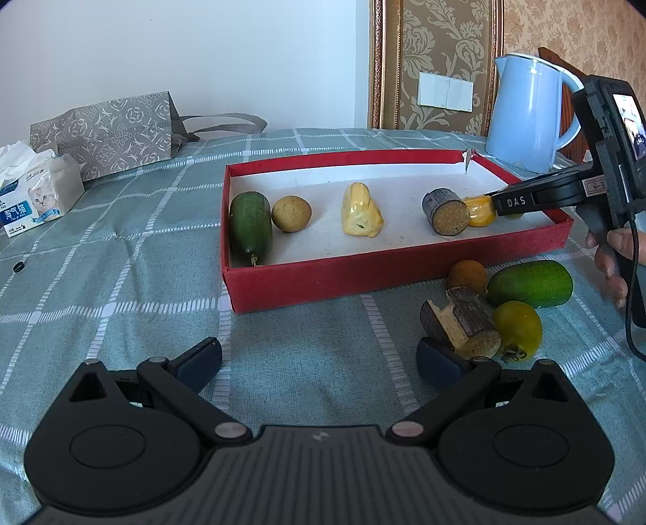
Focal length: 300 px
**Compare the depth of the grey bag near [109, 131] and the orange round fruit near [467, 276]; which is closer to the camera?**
orange round fruit

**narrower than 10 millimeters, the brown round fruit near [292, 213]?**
Nope

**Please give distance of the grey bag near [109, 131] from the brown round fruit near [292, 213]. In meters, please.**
0.397

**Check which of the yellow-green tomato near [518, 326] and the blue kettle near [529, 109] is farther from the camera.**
blue kettle

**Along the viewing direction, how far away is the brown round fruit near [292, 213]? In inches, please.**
9.2

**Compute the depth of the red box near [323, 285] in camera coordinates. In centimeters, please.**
17.8

